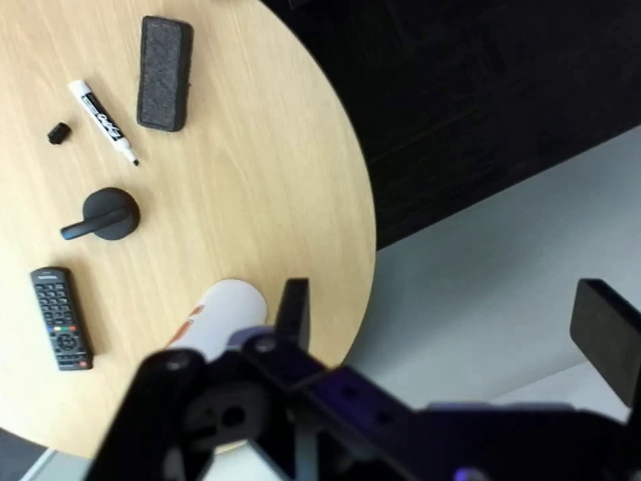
- What width must the gripper clear to close on the remote at <51, 278>, in cm? Answer in JSON.
- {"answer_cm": 5.0}
- So how far is the marker at <78, 85> from the remote at <51, 278>, in cm? Answer in JSON.
- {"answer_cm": 25.8}
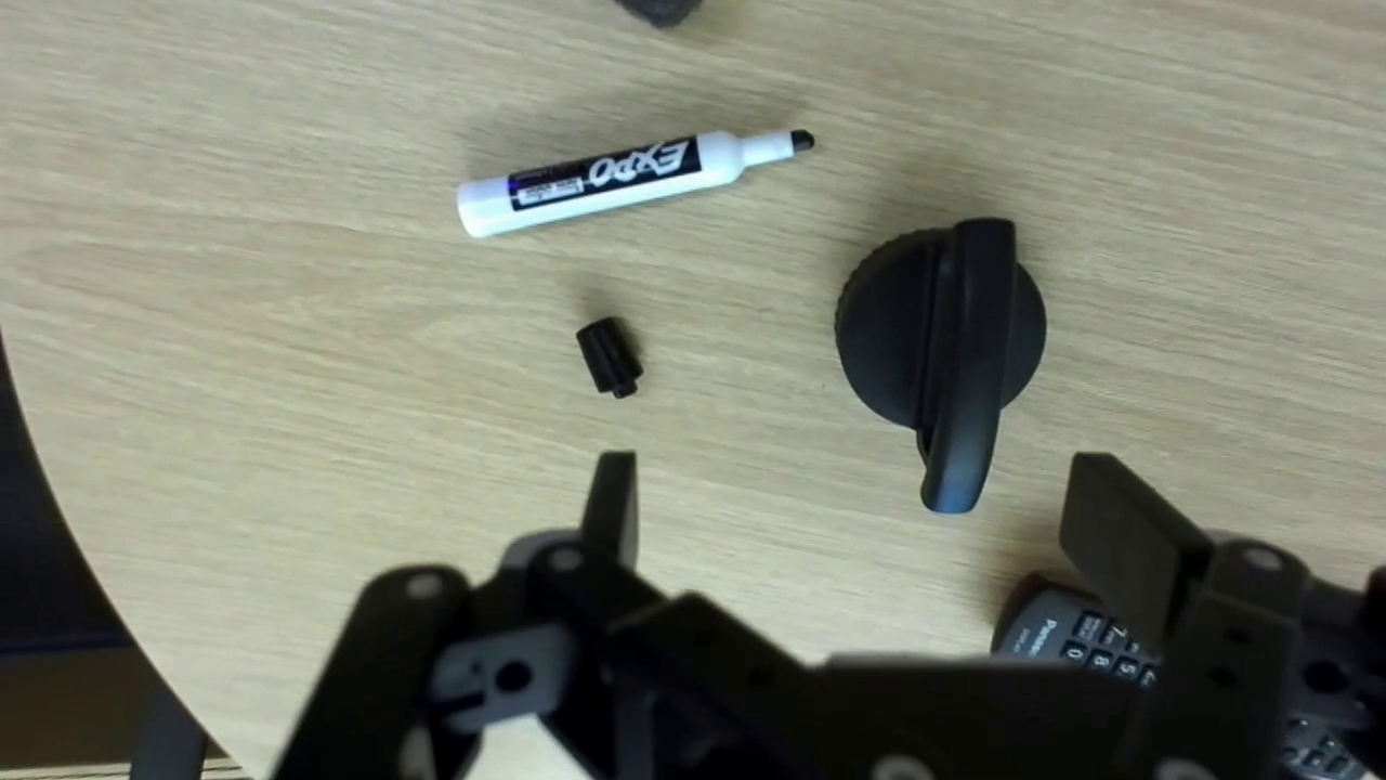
- What width must the gripper clear to close on the marker, in cm? Answer in JSON.
- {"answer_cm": 1.6}
- So how far is the marker at <589, 185> from the remote at <1056, 624>, in cm? Answer in JSON.
- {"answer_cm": 23.1}
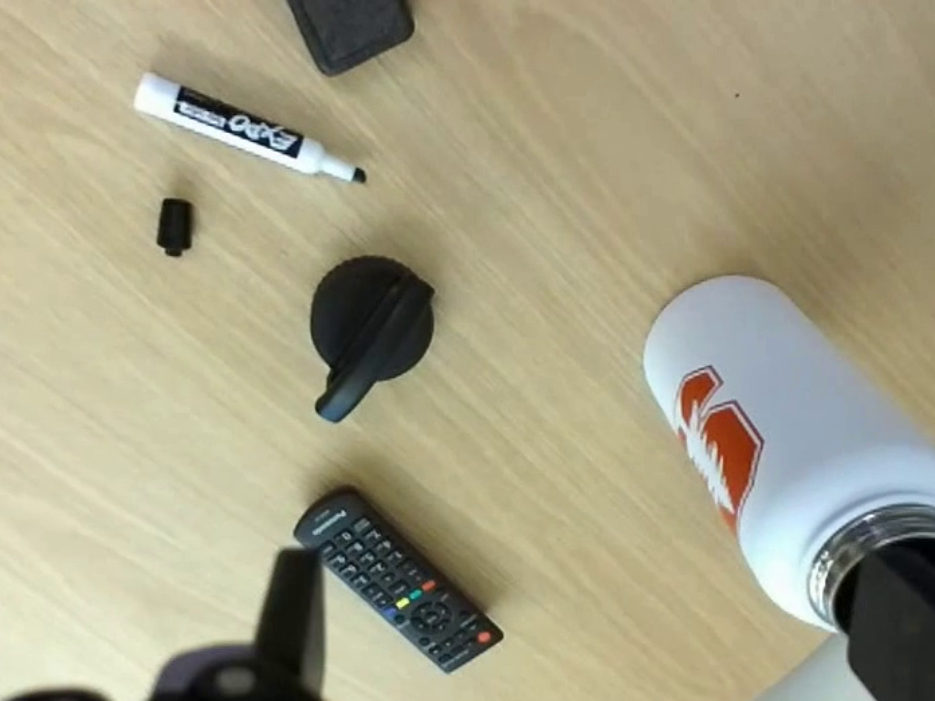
- What width must the gripper clear to close on the black button-covered remote, in cm? Answer in JSON.
- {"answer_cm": 4.6}
- So how far is the black button-covered remote at <342, 530> from the marker at <169, 101>, in cm? Answer in JSON.
- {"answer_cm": 25.8}
